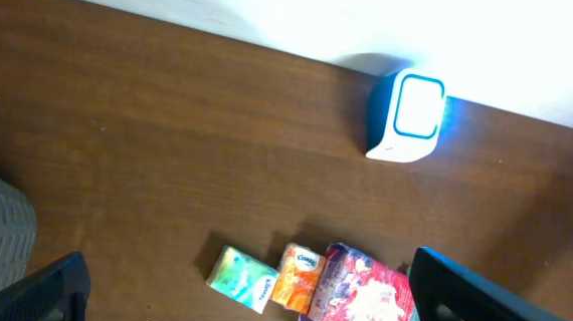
How wide do my fingers need to spread to hold the orange pack in cm? Answer in JSON. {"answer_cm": 4.8}
How long is the orange pack, measured along its longest visible side in cm? Answer in JSON. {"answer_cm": 7.7}
